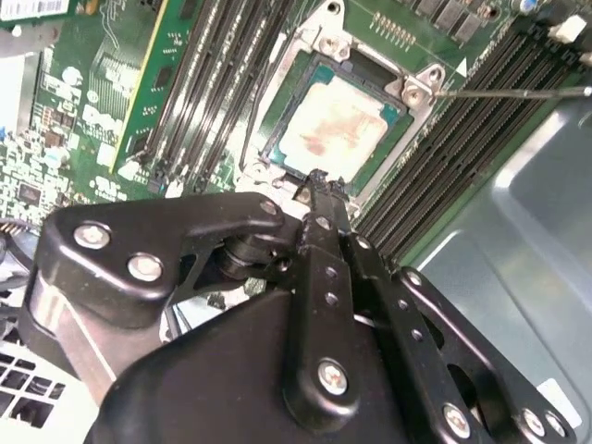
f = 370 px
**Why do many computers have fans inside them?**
Fans move air through the computer to carry heat away from its parts.

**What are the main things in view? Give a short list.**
Black gripper, circuit board, processor, memory slots, metal panel

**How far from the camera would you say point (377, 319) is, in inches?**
3.6 inches.

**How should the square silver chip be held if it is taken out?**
Gently, by its edges

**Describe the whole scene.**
A black mechanical gripper with silver screws reaches over a green circuit board. Ahead of its tips is a square silver chip in a socket, with rows of long dark slots on both sides. A smooth grey metal surface fills the right side.

